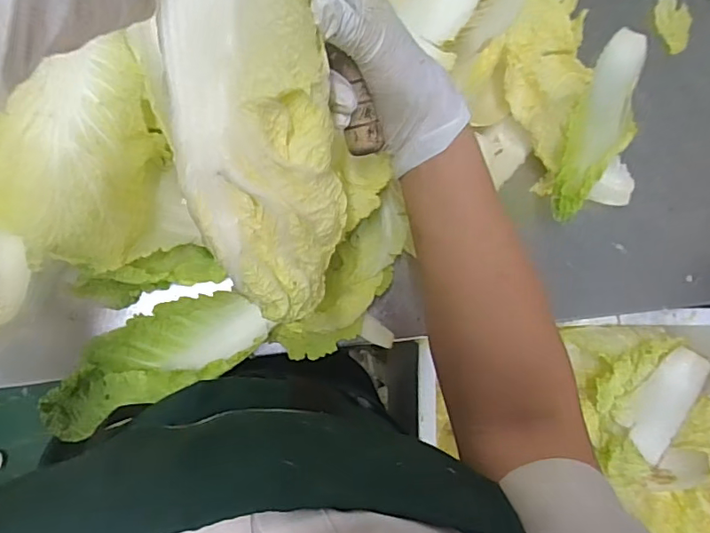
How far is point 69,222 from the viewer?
15.42 inches

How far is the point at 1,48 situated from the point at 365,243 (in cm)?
32.1

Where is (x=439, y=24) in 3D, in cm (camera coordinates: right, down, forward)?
(7.0, -20.0, 43.2)

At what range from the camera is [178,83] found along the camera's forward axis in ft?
0.80

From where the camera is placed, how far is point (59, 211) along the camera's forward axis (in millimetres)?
392

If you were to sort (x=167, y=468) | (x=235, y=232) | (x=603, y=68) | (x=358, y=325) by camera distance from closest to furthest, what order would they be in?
(x=167, y=468) → (x=235, y=232) → (x=358, y=325) → (x=603, y=68)

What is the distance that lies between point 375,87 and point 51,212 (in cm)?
26.0

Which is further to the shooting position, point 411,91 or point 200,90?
point 411,91

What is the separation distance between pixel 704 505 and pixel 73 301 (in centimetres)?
74.9

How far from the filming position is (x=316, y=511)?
0.696ft

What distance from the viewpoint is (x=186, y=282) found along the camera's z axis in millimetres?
421

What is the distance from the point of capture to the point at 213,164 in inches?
10.24

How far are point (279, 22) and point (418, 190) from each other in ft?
0.48

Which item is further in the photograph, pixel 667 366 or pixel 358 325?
pixel 667 366

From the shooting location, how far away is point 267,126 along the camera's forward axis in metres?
0.27

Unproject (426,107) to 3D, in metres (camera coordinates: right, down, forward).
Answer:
(0.045, -0.101, 0.332)

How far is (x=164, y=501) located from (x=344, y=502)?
0.07 m

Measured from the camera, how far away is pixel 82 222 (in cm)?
39.1

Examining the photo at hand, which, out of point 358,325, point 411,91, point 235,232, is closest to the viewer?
point 235,232

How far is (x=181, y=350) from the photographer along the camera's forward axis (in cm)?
48.1

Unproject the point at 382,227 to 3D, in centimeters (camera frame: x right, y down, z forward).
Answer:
(2.4, -3.5, 46.9)

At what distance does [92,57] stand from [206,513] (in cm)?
36.6

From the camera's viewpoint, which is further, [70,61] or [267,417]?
[70,61]
